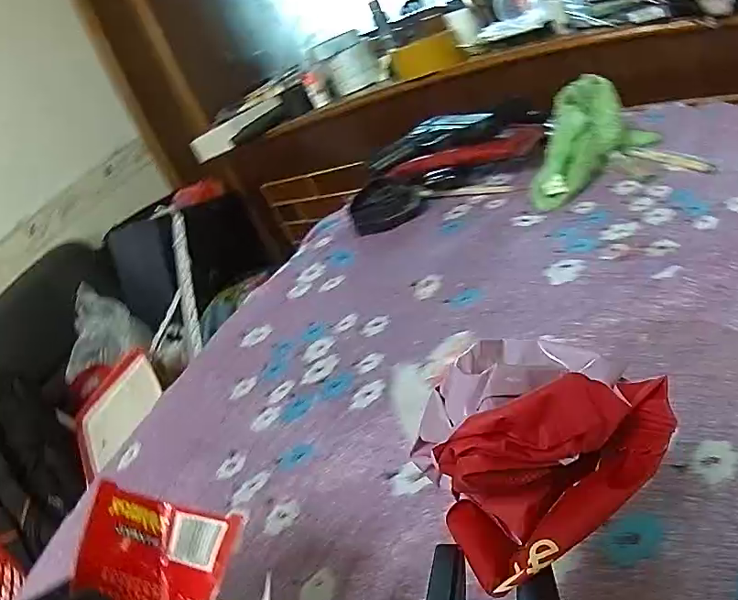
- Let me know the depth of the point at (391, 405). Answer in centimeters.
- Roughly 29.7 cm from the viewpoint.
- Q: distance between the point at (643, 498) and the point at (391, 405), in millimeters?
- Estimated: 148 mm.
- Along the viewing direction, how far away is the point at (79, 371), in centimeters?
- About 112.9 cm from the camera.
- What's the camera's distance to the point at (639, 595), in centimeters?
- I'd say 14.8 cm.
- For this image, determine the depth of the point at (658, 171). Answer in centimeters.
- Around 40.5 cm.
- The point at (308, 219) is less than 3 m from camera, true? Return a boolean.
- True
